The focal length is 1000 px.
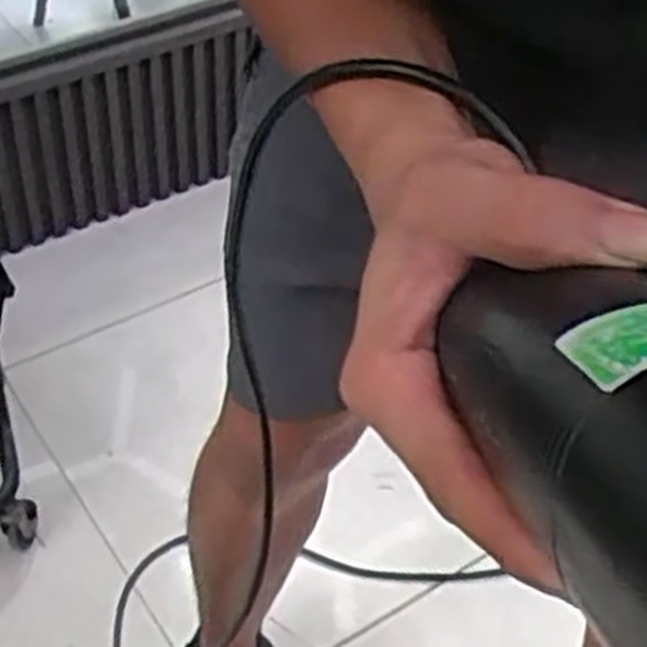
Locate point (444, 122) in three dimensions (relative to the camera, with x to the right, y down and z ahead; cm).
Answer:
(4.1, -6.9, 34.6)

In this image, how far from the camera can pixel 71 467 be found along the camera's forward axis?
4.128ft

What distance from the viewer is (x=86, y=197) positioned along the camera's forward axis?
1589 mm

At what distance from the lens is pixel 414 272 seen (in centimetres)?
28.4

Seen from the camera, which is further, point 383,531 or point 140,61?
point 140,61

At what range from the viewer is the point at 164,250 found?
1.580 m

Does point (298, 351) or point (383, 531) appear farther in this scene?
point (383, 531)

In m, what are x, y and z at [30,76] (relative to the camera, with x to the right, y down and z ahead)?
(-0.421, -0.356, 1.393)

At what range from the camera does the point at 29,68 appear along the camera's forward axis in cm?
139.2

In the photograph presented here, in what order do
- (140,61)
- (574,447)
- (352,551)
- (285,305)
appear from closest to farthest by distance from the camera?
1. (574,447)
2. (285,305)
3. (352,551)
4. (140,61)

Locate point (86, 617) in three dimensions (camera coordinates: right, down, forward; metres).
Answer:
(-0.271, 0.337, 1.140)

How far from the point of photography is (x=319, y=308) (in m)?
0.656

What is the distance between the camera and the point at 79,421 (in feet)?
4.314

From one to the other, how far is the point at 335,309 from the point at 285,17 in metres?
0.286

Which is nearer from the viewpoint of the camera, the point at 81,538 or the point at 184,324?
the point at 81,538

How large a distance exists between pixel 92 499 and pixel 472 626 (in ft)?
1.555

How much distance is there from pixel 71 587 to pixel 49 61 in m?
0.745

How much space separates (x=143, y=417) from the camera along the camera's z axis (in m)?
1.342

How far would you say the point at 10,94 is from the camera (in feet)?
4.530

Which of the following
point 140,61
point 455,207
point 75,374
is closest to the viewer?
point 455,207

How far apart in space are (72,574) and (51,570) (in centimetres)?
2.6

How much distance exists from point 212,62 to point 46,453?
0.702 m

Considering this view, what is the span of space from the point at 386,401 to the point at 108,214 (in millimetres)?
1421
